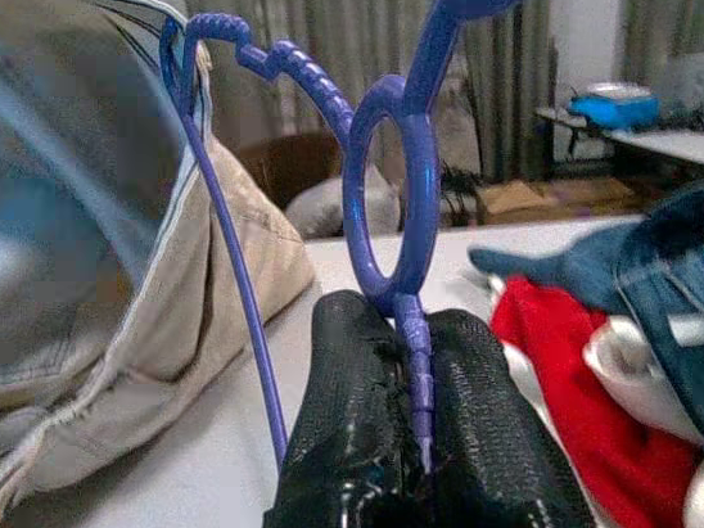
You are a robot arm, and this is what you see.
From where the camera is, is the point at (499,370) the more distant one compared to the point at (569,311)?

no

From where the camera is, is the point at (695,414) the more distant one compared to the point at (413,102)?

yes

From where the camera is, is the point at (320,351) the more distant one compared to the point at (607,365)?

no

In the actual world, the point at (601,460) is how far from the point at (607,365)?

roughly 5.3cm

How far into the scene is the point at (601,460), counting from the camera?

Around 25.7cm.

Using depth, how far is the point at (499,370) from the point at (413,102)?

approx 3.9cm

